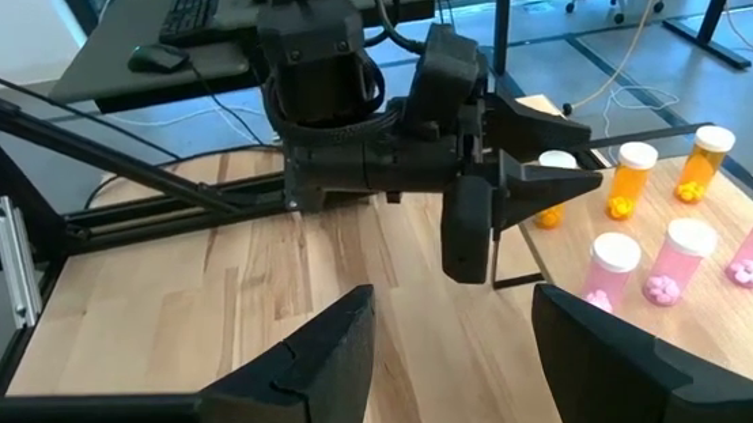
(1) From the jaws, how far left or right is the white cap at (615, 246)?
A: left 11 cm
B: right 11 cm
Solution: B
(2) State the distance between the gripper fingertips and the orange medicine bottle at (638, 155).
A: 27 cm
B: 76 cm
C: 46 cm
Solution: A
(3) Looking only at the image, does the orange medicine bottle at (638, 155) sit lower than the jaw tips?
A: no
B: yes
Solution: A
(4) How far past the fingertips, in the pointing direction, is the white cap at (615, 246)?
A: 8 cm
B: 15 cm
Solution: B
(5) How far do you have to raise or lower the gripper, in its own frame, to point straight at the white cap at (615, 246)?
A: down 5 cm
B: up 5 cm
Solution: A
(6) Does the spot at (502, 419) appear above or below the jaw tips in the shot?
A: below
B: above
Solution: A
